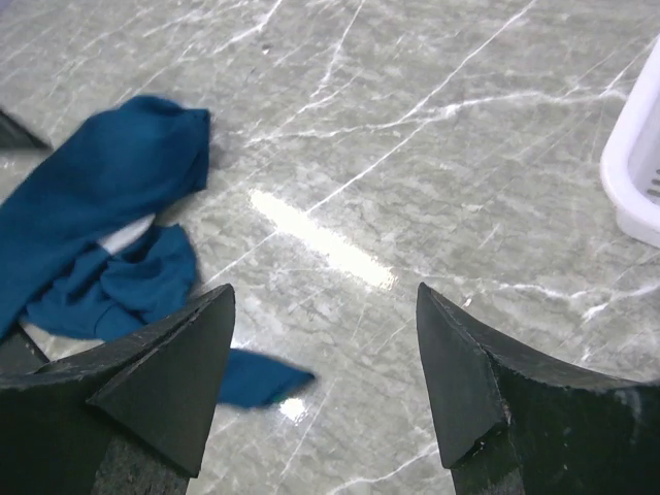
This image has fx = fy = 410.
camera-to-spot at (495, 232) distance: 342 millimeters
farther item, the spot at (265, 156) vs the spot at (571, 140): The spot at (265, 156)
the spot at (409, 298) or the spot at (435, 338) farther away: The spot at (409, 298)
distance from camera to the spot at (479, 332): 98 millimeters
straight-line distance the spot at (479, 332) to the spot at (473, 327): 4 millimeters
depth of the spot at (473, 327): 101 millimeters
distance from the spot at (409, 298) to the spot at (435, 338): 229 millimeters
